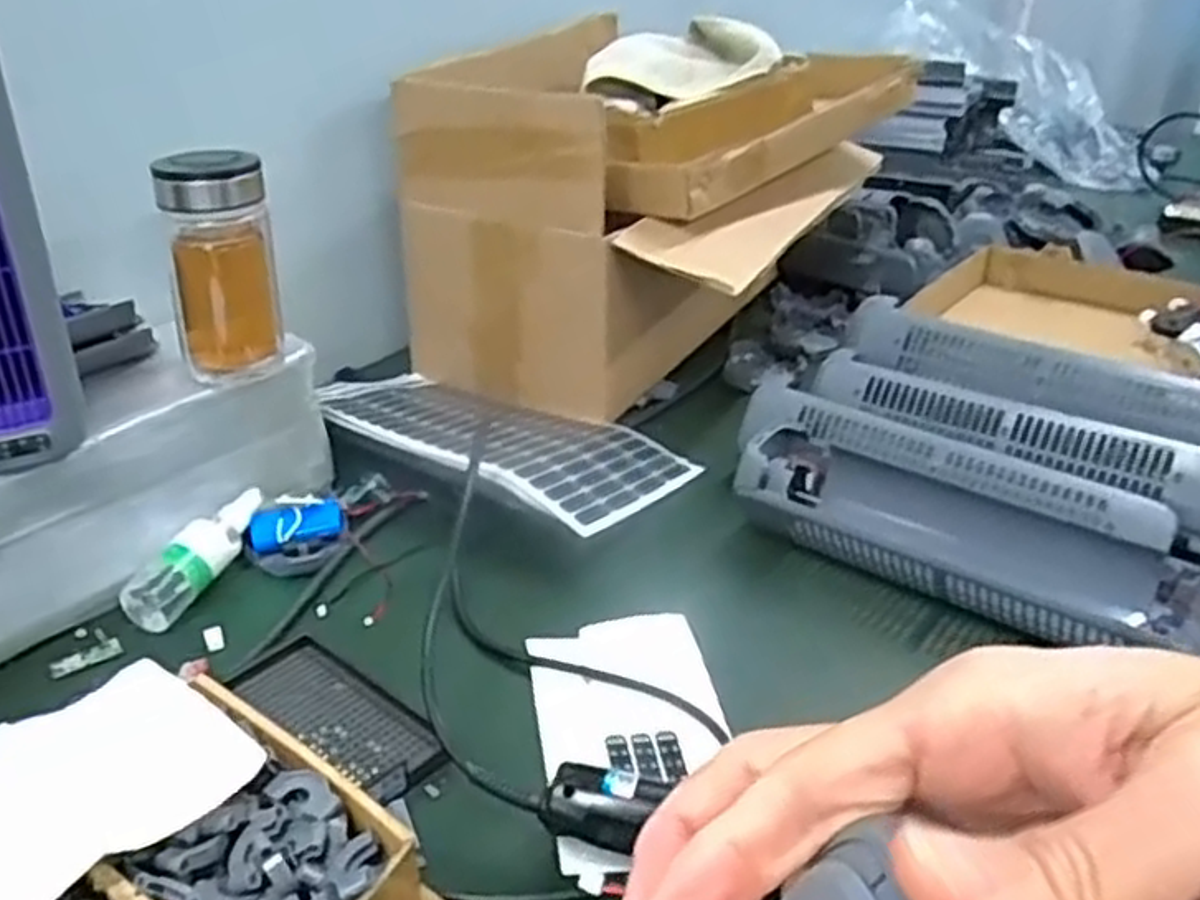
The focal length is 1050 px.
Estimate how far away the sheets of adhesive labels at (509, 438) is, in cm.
88.2
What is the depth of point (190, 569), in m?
0.734
